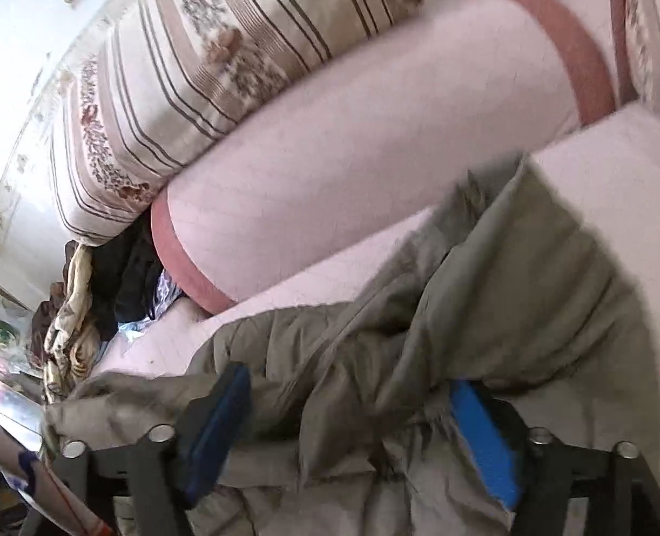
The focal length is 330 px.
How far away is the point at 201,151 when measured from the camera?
0.48 metres

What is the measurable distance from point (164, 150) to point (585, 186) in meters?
0.60

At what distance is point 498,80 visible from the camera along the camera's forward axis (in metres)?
0.34

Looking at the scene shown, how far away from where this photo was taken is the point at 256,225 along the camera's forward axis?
1.553 ft

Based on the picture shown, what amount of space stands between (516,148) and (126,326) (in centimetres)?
82.8

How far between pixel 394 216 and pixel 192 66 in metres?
0.36

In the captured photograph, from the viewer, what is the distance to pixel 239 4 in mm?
324

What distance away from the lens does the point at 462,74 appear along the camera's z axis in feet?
1.15

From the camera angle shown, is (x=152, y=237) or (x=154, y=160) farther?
(x=152, y=237)

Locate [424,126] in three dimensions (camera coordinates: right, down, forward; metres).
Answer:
(0.119, -0.183, 0.384)

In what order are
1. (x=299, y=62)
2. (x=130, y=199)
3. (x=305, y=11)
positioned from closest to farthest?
(x=305, y=11) → (x=299, y=62) → (x=130, y=199)

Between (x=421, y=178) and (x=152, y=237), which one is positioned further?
(x=152, y=237)

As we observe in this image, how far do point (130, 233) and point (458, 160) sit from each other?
66.6 centimetres

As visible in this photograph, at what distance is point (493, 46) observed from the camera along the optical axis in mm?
328

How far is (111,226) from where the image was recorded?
1.885 ft

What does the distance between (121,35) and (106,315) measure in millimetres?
657

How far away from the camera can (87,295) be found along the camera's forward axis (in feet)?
2.17

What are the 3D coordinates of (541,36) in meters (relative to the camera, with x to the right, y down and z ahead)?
(0.290, -0.330, 0.305)

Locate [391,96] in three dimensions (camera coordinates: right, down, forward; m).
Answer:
(0.077, -0.222, 0.379)

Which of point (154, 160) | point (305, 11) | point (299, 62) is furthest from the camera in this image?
point (154, 160)

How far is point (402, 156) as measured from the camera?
40.5cm

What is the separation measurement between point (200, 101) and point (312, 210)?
235 millimetres

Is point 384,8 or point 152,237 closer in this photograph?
point 384,8
